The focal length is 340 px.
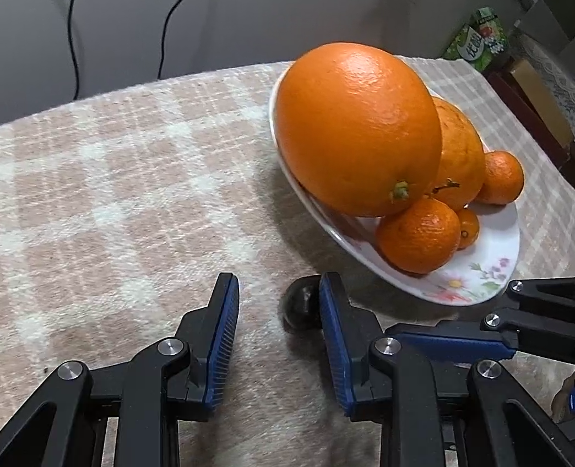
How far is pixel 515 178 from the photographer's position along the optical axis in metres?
0.174

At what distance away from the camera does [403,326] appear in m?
0.137

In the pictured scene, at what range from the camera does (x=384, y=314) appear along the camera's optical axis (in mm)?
163

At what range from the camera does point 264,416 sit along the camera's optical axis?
0.121 meters

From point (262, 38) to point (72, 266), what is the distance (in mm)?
423

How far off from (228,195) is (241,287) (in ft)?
0.155

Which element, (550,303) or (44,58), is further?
(44,58)

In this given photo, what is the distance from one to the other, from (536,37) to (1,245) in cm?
143.4

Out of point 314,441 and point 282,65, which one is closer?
point 314,441

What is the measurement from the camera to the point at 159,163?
0.517 ft

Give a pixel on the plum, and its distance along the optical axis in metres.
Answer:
(300,310), 0.124 metres

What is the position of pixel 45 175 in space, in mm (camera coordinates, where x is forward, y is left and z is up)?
(129, 115, 24)

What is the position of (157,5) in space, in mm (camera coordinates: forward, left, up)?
(288, 143, 246)

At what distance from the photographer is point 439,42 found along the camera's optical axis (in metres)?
0.690

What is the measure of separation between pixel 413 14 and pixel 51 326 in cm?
73.2

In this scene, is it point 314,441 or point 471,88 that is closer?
point 314,441

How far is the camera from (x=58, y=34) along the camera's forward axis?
243mm

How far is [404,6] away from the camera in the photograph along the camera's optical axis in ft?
1.664
